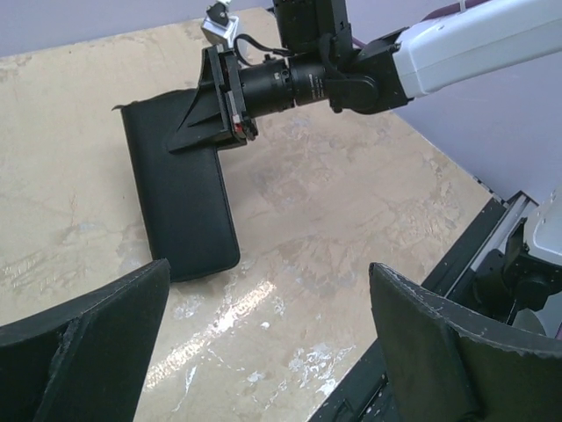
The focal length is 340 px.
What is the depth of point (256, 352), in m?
0.397
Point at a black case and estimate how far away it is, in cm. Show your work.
Position in the image: (180, 184)
Edge pixels: (160, 95), (200, 277)
Apparent size = sqrt((200 - 160)^2 + (277 - 95)^2) = 186 px
Actual size ≈ 21.1 cm
Distance = focal length * actual size / apparent size = 340 * 21.1 / 186 = 38.6 cm
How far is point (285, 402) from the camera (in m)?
0.375
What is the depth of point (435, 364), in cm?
8.4
